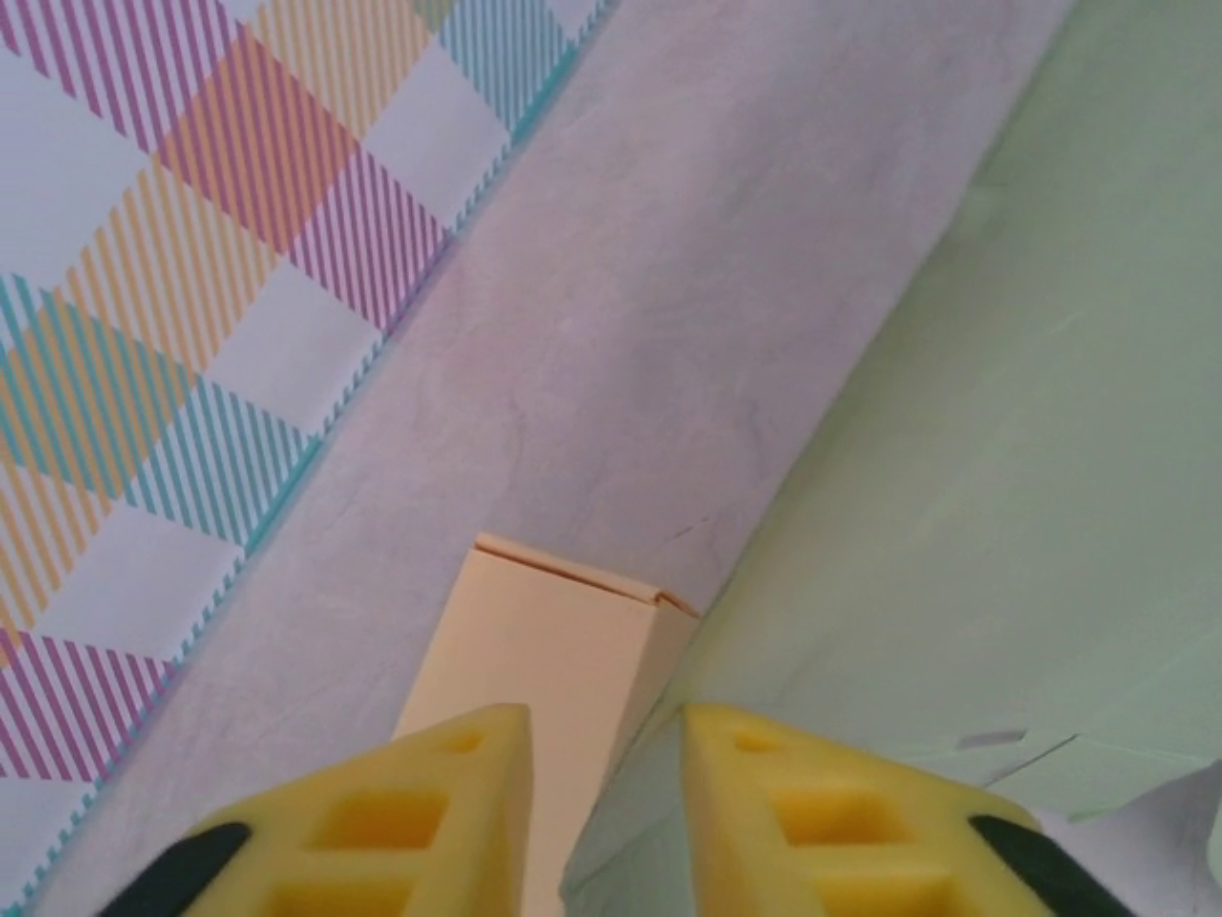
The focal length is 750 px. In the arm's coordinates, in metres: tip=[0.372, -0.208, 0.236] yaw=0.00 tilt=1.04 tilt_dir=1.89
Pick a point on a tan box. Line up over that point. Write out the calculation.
Tan box: pixel (554, 635)
Where the gripper would land: (892, 823)
Error right in the picture ≈ -0.113 m
Error up in the picture ≈ 0.071 m
Picture right, in the arm's axes = (cos(yaw), sin(yaw)) = (cos(0.00), sin(0.00)) = (1.000, 0.000)
Picture up, in the arm's axes = (-sin(yaw), cos(yaw)) = (0.000, 1.000)
Move = error right * picture right + error up * picture up = -0.113 * (1.000, 0.000) + 0.071 * (0.000, 1.000) = (-0.113, 0.071) m
New position = tip + move = (0.372, -0.208) + (-0.113, 0.071) = (0.259, -0.137) m
Length of the move = sqrt((-0.113)^2 + 0.071^2) = 0.133 m
Lined up to begin with (within 0.02 m)? 0.133 >= 0.02, so no
